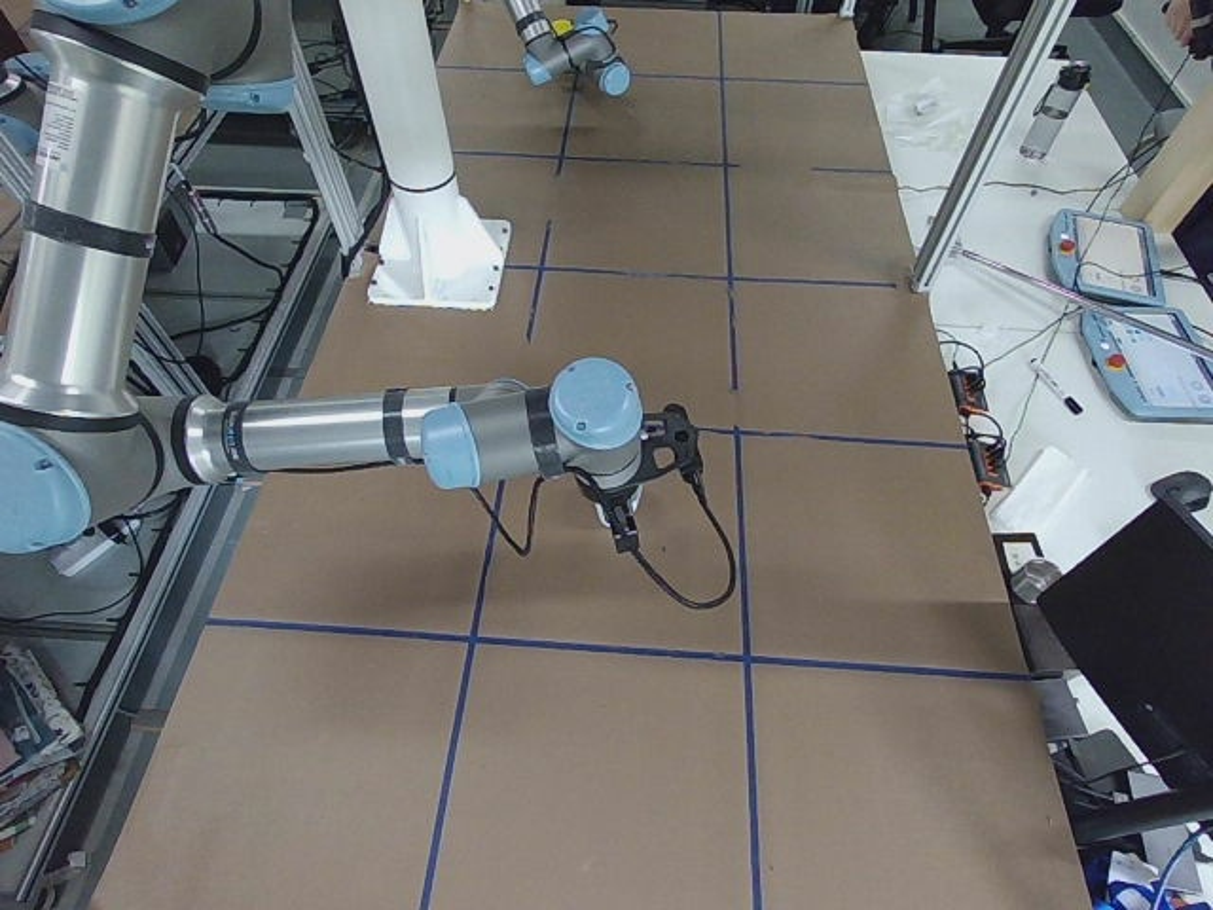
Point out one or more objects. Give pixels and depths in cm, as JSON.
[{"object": "clear water bottle", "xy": [1058, 101], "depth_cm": 181.1}, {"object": "stack of magazines", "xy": [38, 736], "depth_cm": 152.0}, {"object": "aluminium frame post", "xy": [1041, 33], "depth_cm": 101.7}, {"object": "silver metal cup", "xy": [1033, 577], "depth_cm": 109.9}, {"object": "white pedestal column", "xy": [433, 249], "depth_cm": 137.0}, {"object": "metal grabber stick", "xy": [1011, 272], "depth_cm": 163.1}]
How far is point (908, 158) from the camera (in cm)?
189.4
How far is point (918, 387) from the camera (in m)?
1.300
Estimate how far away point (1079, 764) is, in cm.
100.7
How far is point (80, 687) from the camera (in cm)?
169.7
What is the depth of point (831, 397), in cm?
128.6
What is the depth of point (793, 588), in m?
1.067
